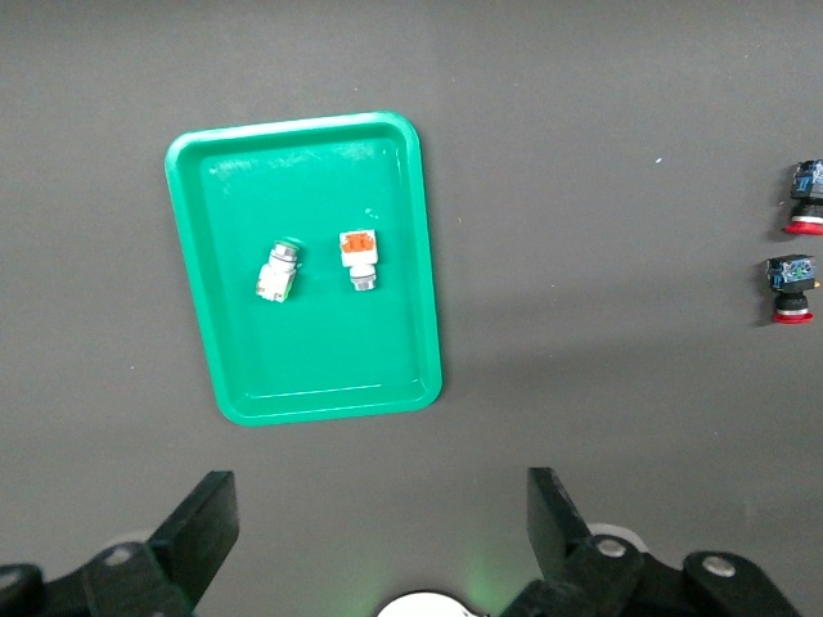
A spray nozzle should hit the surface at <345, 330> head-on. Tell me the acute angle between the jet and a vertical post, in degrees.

1 degree

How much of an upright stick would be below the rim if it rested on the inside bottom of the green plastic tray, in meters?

0.03 m

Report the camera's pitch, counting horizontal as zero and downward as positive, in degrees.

75 degrees

